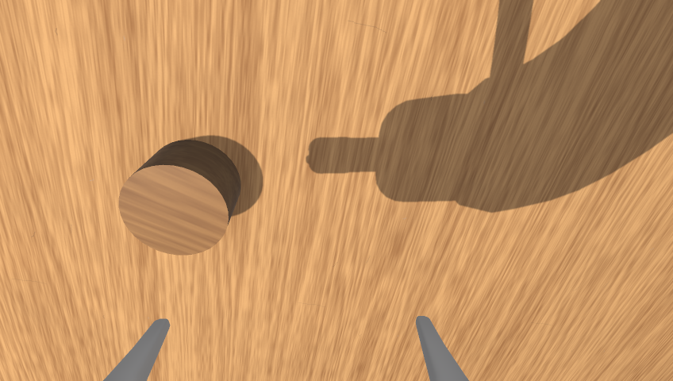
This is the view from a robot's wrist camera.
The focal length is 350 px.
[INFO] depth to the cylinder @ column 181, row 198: 17.4 cm.
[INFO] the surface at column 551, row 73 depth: 19.3 cm.
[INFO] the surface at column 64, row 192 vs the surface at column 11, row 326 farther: The surface at column 11, row 326.
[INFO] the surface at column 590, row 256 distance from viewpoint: 25.8 cm.
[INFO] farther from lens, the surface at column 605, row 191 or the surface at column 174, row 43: The surface at column 605, row 191.
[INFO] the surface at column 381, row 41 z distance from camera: 18.0 cm.
